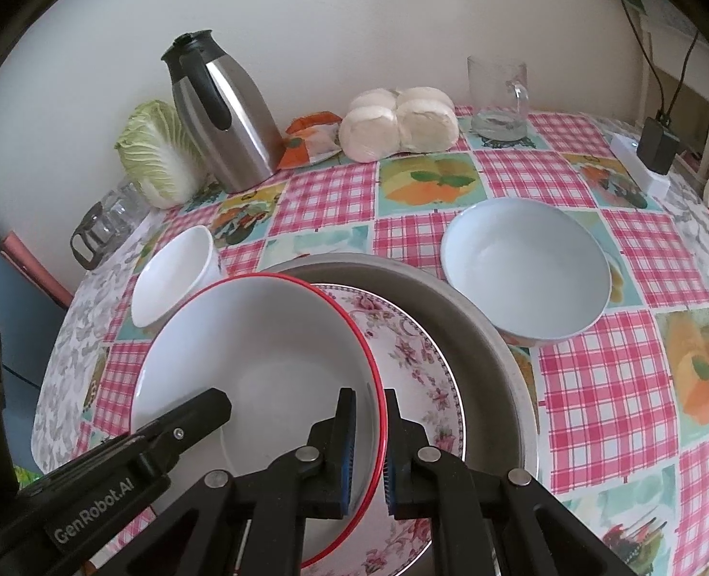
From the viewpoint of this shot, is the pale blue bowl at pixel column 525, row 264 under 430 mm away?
yes
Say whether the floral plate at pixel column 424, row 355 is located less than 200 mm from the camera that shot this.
yes
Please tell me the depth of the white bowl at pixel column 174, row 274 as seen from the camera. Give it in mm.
Judging by eye, the white bowl at pixel column 174, row 274 is 288 mm from the camera.
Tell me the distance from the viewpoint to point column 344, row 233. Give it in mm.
The image puts point column 344, row 233 at a depth of 289 mm.
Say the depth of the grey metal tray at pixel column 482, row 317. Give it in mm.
In this image, the depth of the grey metal tray at pixel column 482, row 317 is roughly 134 mm.
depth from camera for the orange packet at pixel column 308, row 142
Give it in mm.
From where the picture was taken, the orange packet at pixel column 308, row 142 is about 370 mm away.
